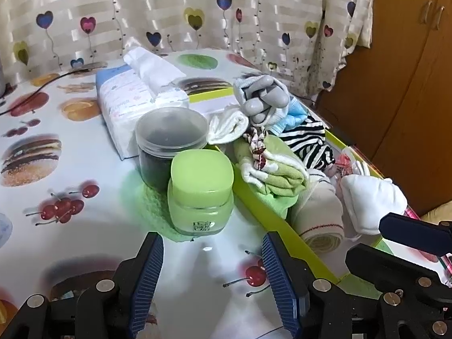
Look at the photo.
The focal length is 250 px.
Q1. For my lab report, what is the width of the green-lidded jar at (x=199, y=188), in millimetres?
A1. 48 mm.

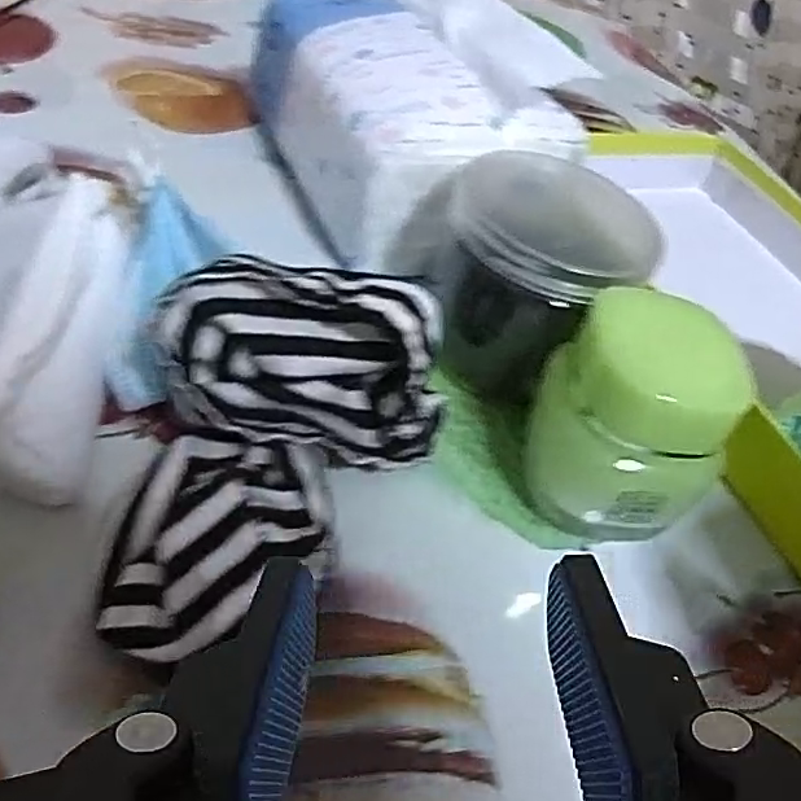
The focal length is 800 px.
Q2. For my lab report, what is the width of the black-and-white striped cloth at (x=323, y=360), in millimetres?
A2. 45 mm.

